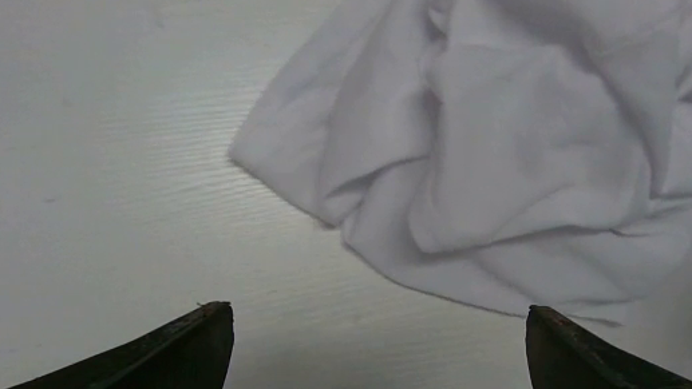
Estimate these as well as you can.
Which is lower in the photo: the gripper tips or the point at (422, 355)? The point at (422, 355)
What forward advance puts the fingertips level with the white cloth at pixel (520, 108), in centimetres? 10.9
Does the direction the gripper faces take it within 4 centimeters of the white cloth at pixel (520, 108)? No
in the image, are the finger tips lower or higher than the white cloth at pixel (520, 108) Lower
